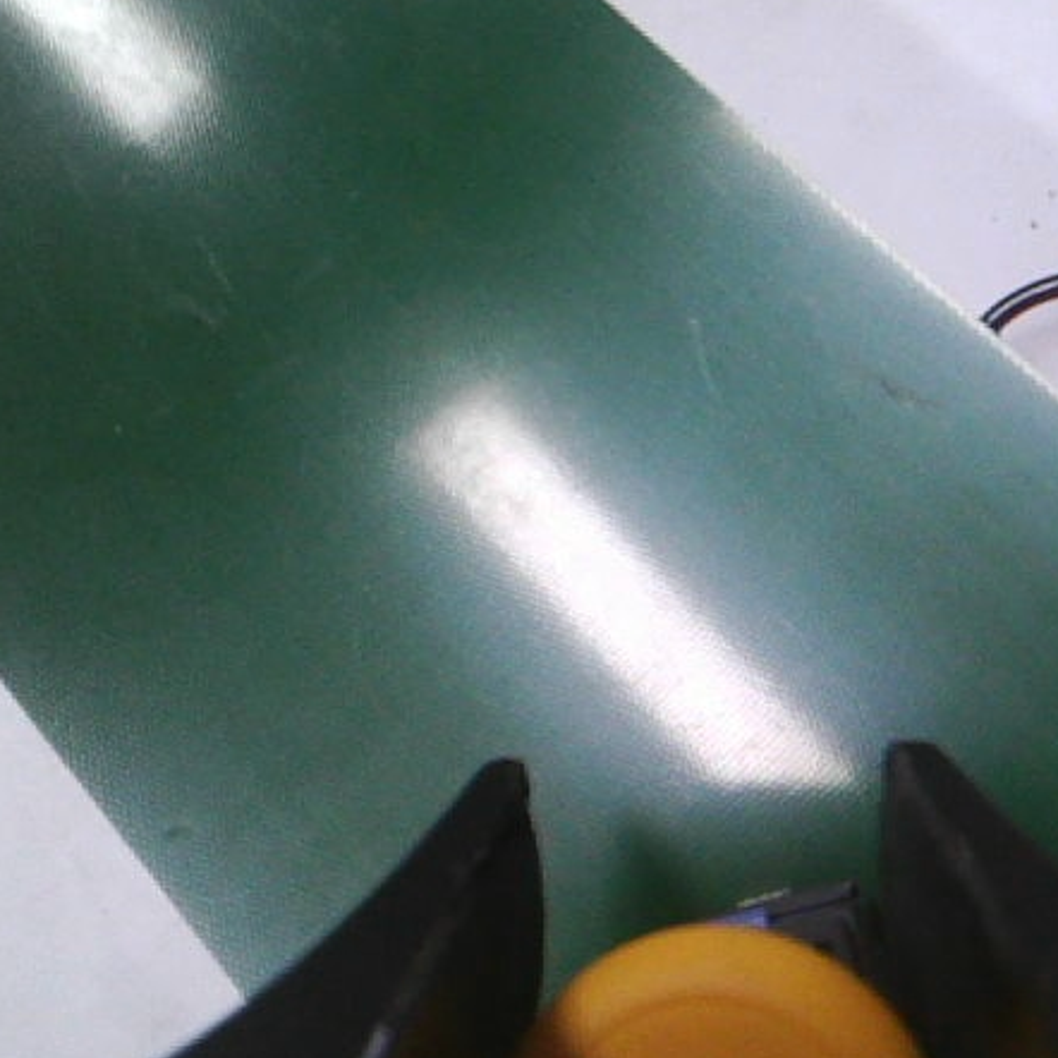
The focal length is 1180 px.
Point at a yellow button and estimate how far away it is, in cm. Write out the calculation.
Location: (709, 1025)
Edge pixels: (537, 1025), (903, 1025)
Apparent size = 903 - 537 = 366 px
Real size ~ 3.0 cm
Distance = focal length * real size / apparent size = 1180 * 3.0 / 366 = 9.7 cm
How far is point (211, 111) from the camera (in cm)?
20.4
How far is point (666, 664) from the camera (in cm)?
17.3
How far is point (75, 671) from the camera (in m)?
0.182
